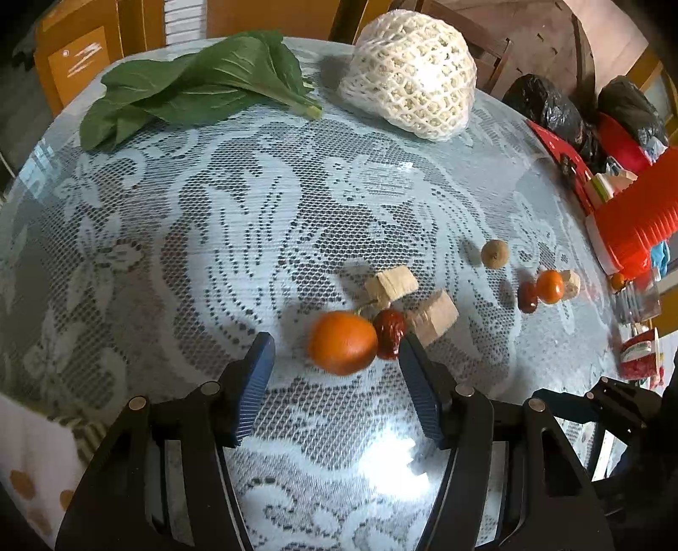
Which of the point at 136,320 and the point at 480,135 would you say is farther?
the point at 480,135

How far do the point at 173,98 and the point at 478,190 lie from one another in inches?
12.08

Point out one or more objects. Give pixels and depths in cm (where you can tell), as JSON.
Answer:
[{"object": "white tray", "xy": [38, 458]}, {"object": "counter", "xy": [212, 221], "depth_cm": 15.5}, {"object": "orange", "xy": [342, 342], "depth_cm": 11.3}, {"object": "red date", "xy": [390, 327], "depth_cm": 13.5}]

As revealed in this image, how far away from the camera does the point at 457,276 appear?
0.616 ft

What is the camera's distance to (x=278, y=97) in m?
0.191

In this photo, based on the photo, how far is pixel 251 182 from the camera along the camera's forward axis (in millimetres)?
173

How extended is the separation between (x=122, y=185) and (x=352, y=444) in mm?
247

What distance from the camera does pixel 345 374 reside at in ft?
0.387

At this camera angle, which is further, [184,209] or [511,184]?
[511,184]

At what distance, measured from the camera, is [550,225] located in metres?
0.263

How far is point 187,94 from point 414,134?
230mm

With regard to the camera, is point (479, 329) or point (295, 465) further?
point (479, 329)

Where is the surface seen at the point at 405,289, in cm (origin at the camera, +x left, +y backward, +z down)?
(-3.6, -13.4, 0.6)

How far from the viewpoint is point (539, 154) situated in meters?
0.353

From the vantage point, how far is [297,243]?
0.165 meters

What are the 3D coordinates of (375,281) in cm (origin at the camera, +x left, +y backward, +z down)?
(-2.1, -13.7, 0.2)

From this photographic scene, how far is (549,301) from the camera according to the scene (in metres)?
0.184

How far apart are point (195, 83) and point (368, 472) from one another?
324 mm
